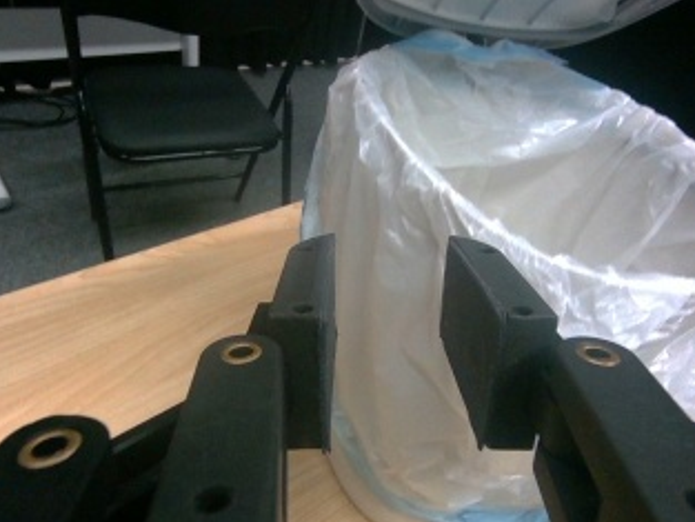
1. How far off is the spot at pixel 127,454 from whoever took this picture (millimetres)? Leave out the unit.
62
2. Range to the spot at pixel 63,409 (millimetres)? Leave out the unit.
330
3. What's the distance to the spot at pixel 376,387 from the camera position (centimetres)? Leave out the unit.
20.9
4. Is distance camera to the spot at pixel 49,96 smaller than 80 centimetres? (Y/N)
N
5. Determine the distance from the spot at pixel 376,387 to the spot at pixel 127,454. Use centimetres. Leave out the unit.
15.6
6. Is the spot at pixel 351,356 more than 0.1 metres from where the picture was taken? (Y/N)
Y
